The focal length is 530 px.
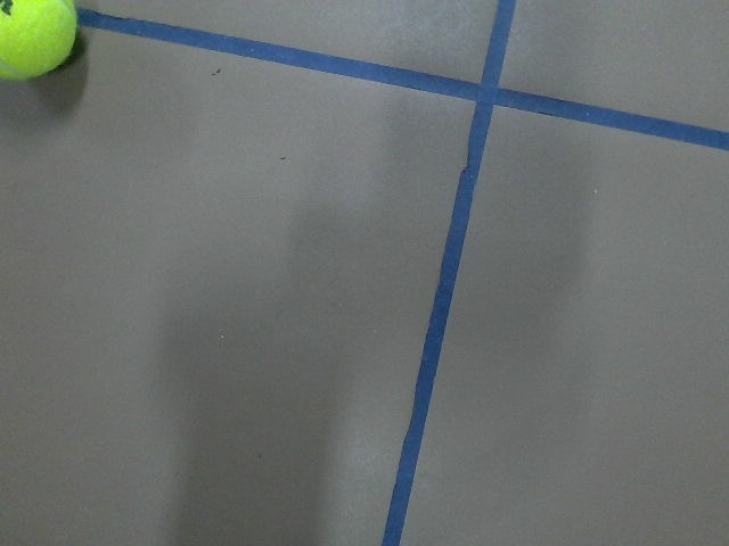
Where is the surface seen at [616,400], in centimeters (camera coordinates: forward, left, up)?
(30.3, -14.4, -7.5)

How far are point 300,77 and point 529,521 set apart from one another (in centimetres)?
29.3

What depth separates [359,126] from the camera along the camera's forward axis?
310 millimetres

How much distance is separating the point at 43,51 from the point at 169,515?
271 mm

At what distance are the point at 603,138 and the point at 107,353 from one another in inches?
12.55

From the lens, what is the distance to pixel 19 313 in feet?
1.048

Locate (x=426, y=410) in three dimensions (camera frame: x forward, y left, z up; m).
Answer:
(0.308, -0.035, -0.081)

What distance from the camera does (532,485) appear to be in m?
0.305

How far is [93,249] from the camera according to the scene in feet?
1.041

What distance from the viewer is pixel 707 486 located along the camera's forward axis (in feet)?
0.987

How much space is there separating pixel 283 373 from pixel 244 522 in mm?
92

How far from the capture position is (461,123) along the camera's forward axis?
1.009ft

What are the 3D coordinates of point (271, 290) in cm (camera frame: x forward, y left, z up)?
(31.2, 5.6, -1.2)

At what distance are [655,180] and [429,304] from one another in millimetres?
148

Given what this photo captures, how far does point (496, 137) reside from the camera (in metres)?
0.307

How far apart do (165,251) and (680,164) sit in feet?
1.000

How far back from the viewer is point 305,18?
0.312 m

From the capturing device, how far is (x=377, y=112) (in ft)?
1.016
